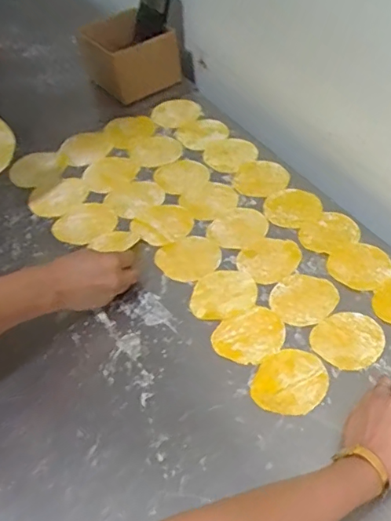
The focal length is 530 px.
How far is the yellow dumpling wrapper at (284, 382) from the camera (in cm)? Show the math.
Edges: (250, 382), (329, 382)
Actual size ≈ 9.1 cm
Size in pixels = 329 - 250 = 79 px
Depth = focal length * actual size / size in pixels = 530 * 9.1 / 79 = 61.1 cm
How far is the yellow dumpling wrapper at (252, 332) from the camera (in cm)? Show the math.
Edges: (211, 335), (285, 335)
Actual size ≈ 9.2 cm
Size in pixels = 285 - 211 = 74 px
Depth = focal length * actual size / size in pixels = 530 * 9.2 / 74 = 65.9 cm
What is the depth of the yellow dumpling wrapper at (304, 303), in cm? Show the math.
Edges: (268, 300), (339, 300)
Actual size ≈ 9.2 cm
Size in pixels = 339 - 268 = 71 px
Depth = focal length * actual size / size in pixels = 530 * 9.2 / 71 = 68.7 cm
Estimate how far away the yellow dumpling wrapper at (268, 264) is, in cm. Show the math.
Edges: (235, 259), (301, 259)
Actual size ≈ 9.1 cm
Size in pixels = 301 - 235 = 66 px
Depth = focal length * actual size / size in pixels = 530 * 9.1 / 66 = 73.1 cm
